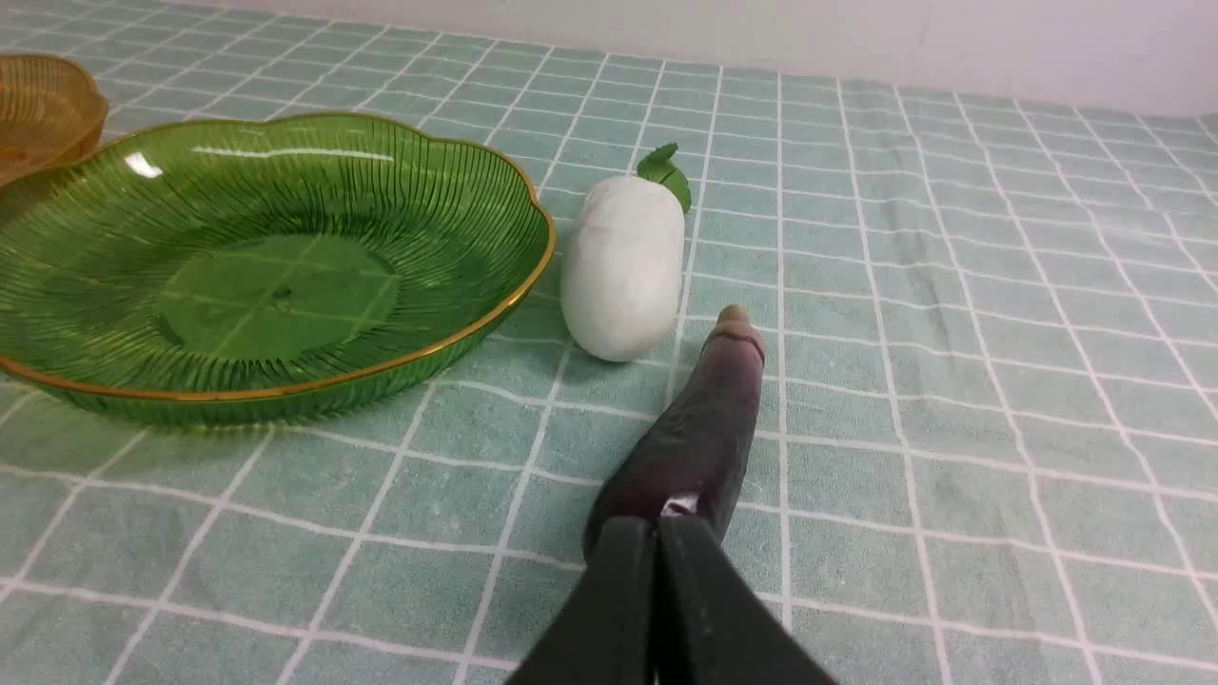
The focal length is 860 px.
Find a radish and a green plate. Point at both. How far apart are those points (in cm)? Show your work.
Radish: pixel (619, 286), depth ≈ 35.3 cm
Green plate: pixel (260, 269), depth ≈ 41.9 cm
Offset across the image ≈ 17.5 cm
Depth offset = 41.9 - 35.3 = 6.6 cm
Total distance = √(offset across the image² + depth offset²) = √(17.5² + 6.6²) = 18.7 cm
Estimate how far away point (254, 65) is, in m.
0.647
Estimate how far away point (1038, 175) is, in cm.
58.7
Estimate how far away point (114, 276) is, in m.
0.396
